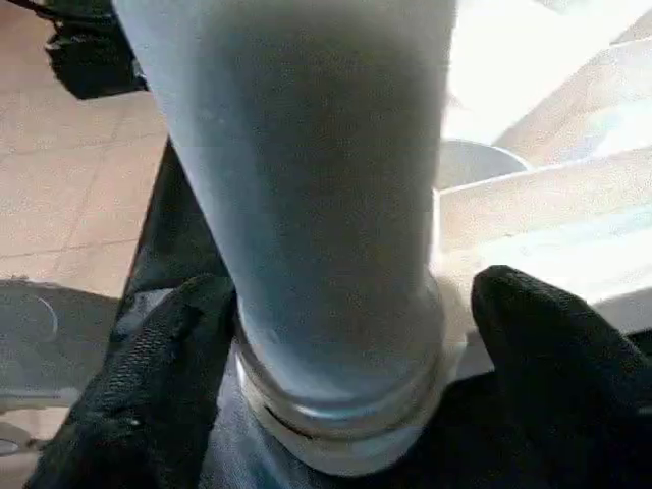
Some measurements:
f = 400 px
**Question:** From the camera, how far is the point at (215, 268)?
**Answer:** 179 mm

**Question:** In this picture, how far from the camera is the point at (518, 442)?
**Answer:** 125 mm

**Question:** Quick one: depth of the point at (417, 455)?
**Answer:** 126 mm

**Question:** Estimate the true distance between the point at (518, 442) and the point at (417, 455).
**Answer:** 32 mm

